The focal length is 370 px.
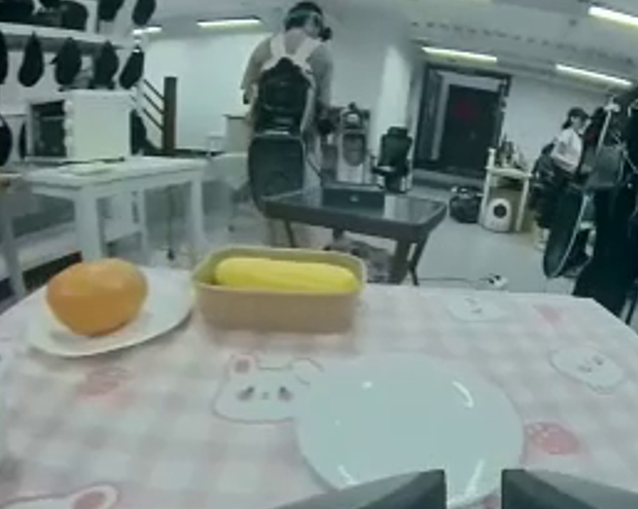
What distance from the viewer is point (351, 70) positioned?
17.397ft

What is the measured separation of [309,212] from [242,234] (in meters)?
2.240

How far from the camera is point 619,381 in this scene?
262 mm

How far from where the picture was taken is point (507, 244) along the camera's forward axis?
3.603 metres

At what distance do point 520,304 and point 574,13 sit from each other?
4713 millimetres

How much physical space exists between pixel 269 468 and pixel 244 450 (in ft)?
0.072

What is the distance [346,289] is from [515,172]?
474.3cm

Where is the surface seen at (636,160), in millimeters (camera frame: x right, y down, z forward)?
(1278, -447, 1171)

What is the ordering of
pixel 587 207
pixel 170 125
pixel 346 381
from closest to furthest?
pixel 346 381 < pixel 587 207 < pixel 170 125

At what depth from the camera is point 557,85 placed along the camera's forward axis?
4.578m

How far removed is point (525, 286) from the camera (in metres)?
2.515

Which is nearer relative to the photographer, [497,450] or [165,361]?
[497,450]

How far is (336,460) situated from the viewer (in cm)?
21.3

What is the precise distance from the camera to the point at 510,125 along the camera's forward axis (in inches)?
197.61

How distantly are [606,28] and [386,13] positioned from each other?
2995mm

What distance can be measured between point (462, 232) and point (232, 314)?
397.9 cm

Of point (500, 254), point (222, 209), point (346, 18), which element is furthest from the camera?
point (346, 18)

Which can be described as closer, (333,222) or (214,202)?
(333,222)

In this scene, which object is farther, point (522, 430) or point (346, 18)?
point (346, 18)

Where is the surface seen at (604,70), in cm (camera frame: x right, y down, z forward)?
(384.8, -287.1, 410.6)

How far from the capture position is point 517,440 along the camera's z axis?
0.672 feet

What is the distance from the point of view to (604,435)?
203 millimetres

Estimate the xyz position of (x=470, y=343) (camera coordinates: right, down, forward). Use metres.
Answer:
(0.145, 0.089, 0.342)
